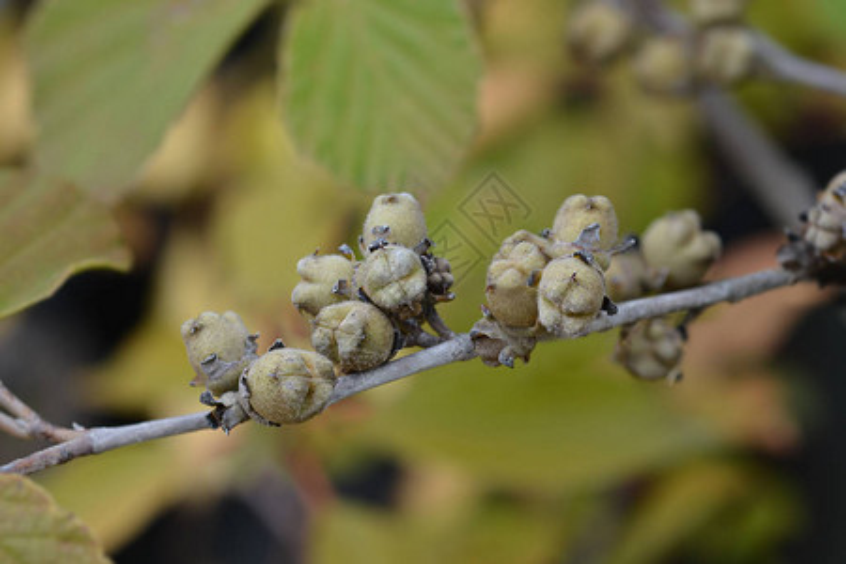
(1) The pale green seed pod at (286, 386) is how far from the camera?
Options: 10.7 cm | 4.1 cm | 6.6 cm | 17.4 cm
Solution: 17.4 cm
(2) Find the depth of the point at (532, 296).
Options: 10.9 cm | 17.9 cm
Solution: 17.9 cm
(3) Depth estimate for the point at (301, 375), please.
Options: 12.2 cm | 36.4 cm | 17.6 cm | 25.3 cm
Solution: 17.6 cm
